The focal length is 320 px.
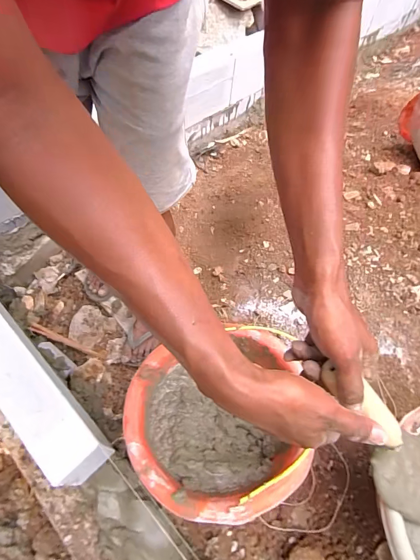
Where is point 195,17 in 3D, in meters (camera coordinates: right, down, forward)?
(-0.020, -0.373, 0.460)

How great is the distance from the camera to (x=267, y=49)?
12.74 inches

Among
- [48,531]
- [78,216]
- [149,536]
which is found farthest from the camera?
[48,531]

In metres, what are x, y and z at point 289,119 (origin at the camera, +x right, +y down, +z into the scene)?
(0.076, -0.153, 0.308)

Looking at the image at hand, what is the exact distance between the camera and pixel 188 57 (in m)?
0.484

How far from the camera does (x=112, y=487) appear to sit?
2.414 ft

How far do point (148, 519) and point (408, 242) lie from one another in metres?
0.956

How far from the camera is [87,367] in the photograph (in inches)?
37.71

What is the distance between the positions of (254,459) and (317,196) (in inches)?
17.13

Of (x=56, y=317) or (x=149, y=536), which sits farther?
(x=56, y=317)

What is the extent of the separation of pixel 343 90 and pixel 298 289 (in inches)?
7.38

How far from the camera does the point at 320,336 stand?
30.5 cm

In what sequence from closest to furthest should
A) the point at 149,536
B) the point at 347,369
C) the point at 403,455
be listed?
the point at 347,369 → the point at 403,455 → the point at 149,536

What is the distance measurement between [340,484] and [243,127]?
141.5cm

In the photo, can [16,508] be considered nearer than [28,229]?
Yes

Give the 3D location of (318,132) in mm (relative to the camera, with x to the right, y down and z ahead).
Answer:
(100, -136, 298)

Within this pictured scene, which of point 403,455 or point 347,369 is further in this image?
point 403,455

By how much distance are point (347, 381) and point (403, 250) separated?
736 millimetres

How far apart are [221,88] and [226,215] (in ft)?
1.903

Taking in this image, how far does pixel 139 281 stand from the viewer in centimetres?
23.6

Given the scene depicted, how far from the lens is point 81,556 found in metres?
0.711

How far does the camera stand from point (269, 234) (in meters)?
1.029

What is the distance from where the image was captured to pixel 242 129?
149.5 cm
